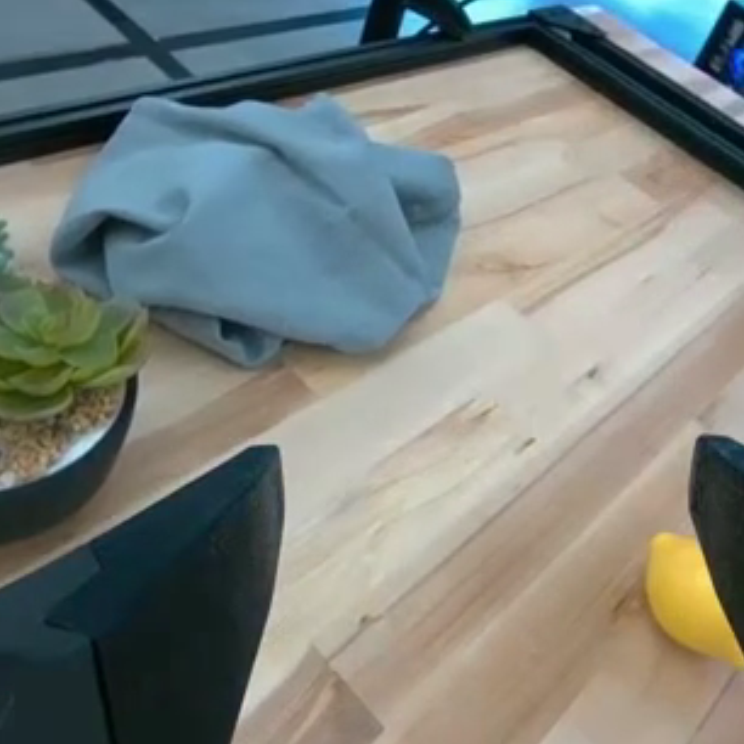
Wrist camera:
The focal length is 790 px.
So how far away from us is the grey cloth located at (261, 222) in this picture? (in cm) 38.6
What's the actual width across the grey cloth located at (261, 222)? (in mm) 200
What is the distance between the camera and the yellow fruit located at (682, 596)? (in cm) 33.6
